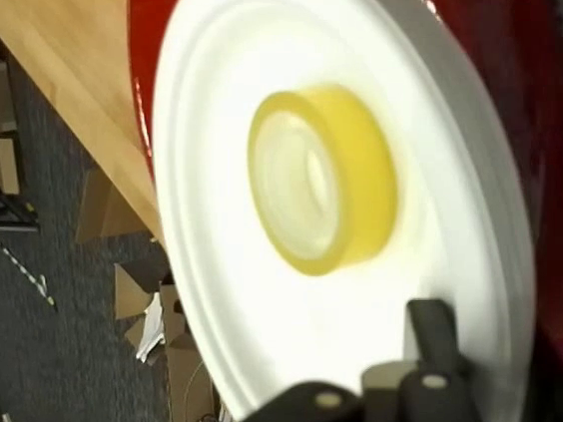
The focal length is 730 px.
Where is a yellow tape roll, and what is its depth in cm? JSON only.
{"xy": [319, 160], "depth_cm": 18.7}
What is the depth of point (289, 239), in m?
0.203
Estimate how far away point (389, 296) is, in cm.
20.1
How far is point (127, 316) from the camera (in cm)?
280.0
